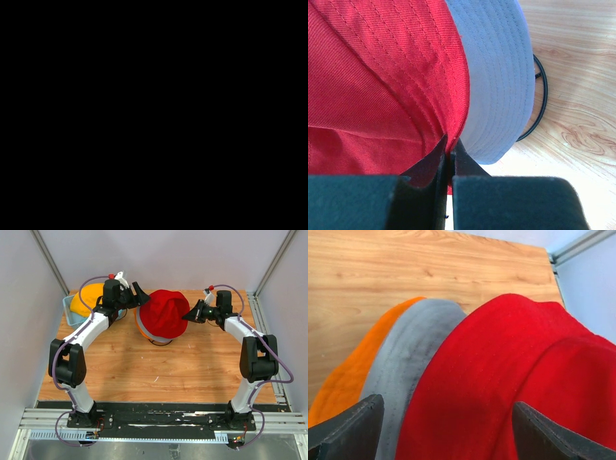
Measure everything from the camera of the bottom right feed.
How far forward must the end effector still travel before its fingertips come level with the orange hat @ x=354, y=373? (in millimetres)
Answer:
The orange hat @ x=354, y=373: 39 mm.
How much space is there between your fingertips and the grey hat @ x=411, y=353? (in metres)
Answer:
Roughly 0.06 m.
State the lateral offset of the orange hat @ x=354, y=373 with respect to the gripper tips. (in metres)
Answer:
Probably 0.06 m to the left.
